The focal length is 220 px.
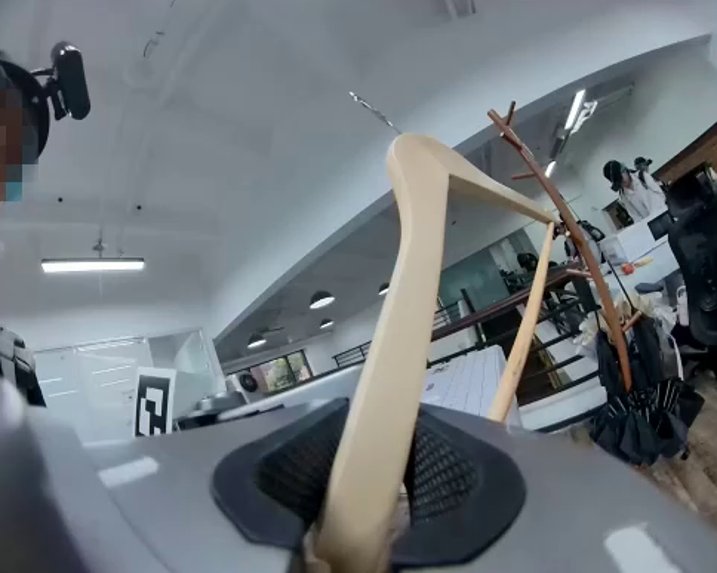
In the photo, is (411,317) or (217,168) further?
(217,168)

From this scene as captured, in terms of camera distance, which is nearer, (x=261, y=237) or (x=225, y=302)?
(x=261, y=237)

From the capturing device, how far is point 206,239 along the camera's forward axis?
3.047 metres

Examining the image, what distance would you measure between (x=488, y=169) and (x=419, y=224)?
5670mm

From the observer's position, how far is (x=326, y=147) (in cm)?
197.1

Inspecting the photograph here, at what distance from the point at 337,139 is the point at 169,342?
13.430 ft

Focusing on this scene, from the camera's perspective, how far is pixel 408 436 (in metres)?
0.087

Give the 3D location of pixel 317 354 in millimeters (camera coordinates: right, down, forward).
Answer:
(-1356, 2238, 7154)

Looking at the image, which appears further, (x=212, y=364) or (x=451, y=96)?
(x=212, y=364)

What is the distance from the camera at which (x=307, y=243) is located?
2.213 meters

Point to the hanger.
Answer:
[408, 348]

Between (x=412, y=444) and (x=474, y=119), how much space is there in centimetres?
200.1

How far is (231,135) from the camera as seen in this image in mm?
1891

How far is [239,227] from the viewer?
2.840 metres

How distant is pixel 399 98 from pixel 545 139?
172.19 inches

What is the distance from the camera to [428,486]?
72mm

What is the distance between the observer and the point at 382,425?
8.8 cm

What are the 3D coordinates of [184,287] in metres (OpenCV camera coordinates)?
(-3.067, 0.008, 3.435)
